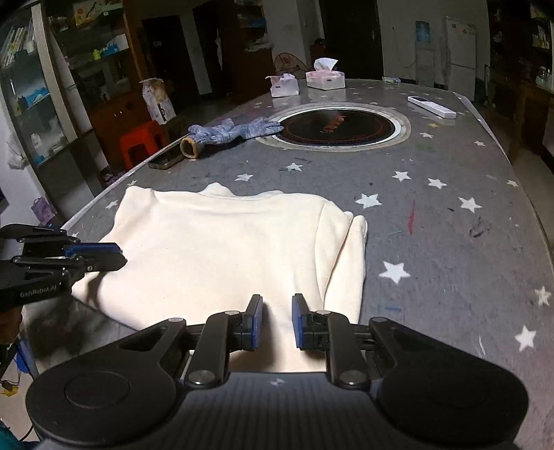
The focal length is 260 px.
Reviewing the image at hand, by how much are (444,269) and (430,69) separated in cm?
484.0

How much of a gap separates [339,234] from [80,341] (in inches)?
10.18

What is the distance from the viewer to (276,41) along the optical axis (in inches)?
130.77

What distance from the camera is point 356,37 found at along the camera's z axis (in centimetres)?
338.5

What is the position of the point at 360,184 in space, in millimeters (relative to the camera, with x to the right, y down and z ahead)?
(99, -65, 287)

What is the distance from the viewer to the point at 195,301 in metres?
0.176

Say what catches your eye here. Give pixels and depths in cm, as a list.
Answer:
- table (450, 242): 20.0 cm

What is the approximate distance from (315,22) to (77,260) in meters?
5.095

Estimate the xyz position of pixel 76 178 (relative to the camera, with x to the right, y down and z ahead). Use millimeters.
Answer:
(-1551, -471, 1502)

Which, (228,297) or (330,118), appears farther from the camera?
(330,118)

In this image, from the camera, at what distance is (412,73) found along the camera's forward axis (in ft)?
11.129

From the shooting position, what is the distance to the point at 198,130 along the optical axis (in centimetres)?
44.1

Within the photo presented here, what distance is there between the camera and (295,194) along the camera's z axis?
0.802 feet

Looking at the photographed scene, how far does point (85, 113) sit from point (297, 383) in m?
2.219

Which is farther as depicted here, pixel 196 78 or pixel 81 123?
pixel 196 78

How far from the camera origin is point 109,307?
0.188 meters

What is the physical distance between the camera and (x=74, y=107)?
1.259 m

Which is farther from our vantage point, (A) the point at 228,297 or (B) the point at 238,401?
(A) the point at 228,297
